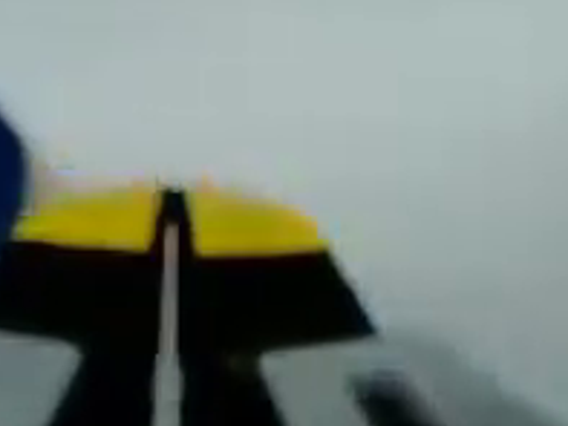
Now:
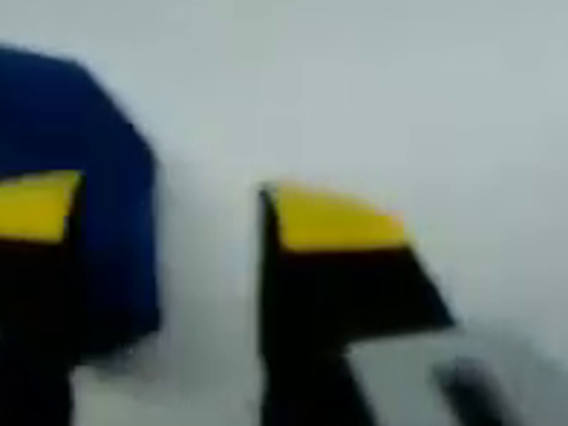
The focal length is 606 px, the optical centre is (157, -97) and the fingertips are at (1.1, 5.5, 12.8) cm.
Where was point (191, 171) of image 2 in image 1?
[70, 168]
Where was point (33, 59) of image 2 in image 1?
out of view
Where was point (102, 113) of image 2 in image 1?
out of view
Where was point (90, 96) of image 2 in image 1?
out of view
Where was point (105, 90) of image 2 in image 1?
out of view
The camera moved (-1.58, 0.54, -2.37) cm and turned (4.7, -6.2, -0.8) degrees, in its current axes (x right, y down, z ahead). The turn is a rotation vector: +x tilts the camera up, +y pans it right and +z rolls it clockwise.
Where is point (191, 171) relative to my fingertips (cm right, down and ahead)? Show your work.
Match in image 1: (70, 168)
Lens distortion: significant, but it mostly cancels in the depth
Without the rotation = (70, 168) rotated by (-4.7, 6.2, 0.8) degrees = (130, 226)
Disparity in x = 130 - 191 = -61 px
Pixels from centre = 130 - 157 = -27 px
Depth = (focal length · move right - pixels from centre · move ahead) / disparity = (606 · (-1.58) - (-27) · (-2.37)) / (-61) = (-957.48 - 63.99) / (-61) = -1021.47 / (-61) = 16.7 cm
Right of the camera ≈ 1.0 cm
Down from the camera ≈ 8.0 cm
From the fingertips = (right, down, depth) - fingertips = (1.0, 8.0, 16.7) - (1.1, 5.5, 12.8) = (-0.1, 2.5, 3.9) cm
Would closing now pinch that exact spot? no
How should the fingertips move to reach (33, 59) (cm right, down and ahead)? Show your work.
Match in image 1: out of view, so can't triangulate
Estimated depth ≈ 19.0 cm
Right of the camera ≈ -4.1 cm
Down from the camera ≈ 5.1 cm
From the fingertips = (right, down, depth) - fingertips = (-4.1, 5.1, 19.0) - (1.1, 5.5, 12.8) = (-5.2, -0.4, 6.2) cm
Would closing now pinch that exact spot? no
